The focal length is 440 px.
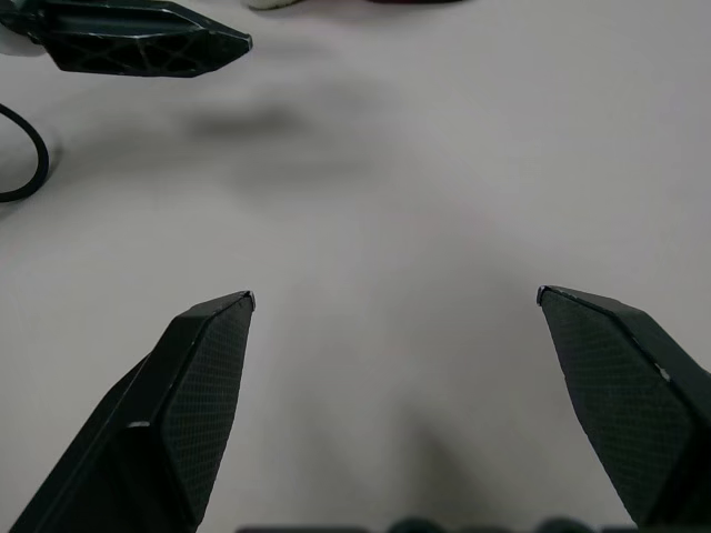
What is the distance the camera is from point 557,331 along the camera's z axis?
97 millimetres

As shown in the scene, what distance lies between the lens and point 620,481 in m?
0.072

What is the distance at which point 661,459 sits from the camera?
0.207 feet

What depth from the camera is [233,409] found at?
0.089 m

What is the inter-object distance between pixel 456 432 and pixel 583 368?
72mm

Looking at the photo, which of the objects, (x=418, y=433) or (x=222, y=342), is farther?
(x=418, y=433)

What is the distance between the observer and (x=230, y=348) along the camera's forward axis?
0.087m

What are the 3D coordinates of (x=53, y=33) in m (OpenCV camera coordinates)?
(-0.118, -0.093, 0.172)

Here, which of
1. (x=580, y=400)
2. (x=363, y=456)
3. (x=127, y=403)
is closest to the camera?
(x=127, y=403)

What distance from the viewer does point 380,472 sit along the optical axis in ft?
0.469

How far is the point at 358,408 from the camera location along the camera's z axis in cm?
15.2

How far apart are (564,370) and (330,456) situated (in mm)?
83

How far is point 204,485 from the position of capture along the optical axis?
0.072 metres

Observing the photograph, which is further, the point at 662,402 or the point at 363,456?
the point at 363,456

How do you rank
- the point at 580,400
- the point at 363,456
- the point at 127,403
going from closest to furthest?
the point at 127,403, the point at 580,400, the point at 363,456

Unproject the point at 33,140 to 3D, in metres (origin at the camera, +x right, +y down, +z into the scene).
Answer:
(-0.195, -0.079, 0.268)

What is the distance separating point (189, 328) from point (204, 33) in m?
0.155

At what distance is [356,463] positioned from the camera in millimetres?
144

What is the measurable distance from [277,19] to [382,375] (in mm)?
296

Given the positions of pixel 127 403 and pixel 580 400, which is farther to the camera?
pixel 580 400

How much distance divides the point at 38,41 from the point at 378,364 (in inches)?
7.51

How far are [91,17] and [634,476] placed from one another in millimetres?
228

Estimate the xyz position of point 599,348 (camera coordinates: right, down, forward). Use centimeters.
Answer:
(4.5, 1.5, 7.8)
